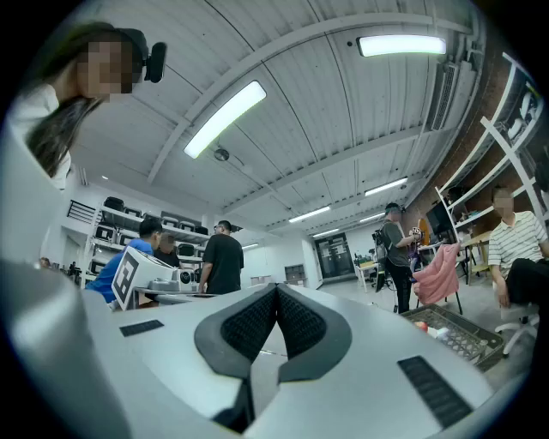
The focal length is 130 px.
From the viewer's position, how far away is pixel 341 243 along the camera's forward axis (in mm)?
5043

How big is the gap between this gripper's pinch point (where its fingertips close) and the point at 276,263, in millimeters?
5052

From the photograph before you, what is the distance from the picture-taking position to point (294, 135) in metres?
1.790

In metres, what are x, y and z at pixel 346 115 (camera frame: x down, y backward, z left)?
(-1.555, -1.469, -1.031)

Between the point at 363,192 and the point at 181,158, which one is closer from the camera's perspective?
the point at 181,158

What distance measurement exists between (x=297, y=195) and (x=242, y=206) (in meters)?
1.451

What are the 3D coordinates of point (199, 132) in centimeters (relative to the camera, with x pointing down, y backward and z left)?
(-99.3, -117.3, 87.1)

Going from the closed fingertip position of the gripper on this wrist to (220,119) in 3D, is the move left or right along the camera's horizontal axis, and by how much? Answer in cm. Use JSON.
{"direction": "left", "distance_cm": 57.5}

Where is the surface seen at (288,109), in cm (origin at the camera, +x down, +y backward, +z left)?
(-147.1, -140.5, -16.1)

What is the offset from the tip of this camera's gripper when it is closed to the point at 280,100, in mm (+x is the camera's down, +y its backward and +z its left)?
(-1562, -1185, -63)

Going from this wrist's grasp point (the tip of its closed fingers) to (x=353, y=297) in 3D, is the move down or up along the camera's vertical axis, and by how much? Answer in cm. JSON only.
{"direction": "down", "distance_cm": 205.6}

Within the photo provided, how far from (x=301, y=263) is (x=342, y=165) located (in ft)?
11.675

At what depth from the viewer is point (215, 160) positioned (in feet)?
6.594

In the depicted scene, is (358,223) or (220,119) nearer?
(220,119)

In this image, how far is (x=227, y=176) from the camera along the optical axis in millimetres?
2392

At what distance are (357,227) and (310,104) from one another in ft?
16.803

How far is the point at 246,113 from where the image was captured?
140.2 cm

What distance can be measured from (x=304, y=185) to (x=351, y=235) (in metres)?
3.514

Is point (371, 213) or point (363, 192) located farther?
point (371, 213)

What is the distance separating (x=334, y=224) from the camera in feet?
17.098

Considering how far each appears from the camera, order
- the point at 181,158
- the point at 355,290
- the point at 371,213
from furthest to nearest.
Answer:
the point at 371,213
the point at 355,290
the point at 181,158

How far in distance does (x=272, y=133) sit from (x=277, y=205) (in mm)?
2166

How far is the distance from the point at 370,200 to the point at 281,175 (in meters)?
3.578

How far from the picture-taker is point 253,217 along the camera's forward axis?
13.869 ft

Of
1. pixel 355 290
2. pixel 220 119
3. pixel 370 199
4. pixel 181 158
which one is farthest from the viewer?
pixel 370 199

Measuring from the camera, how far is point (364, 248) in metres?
4.743

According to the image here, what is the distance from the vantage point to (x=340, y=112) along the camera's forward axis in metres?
1.437
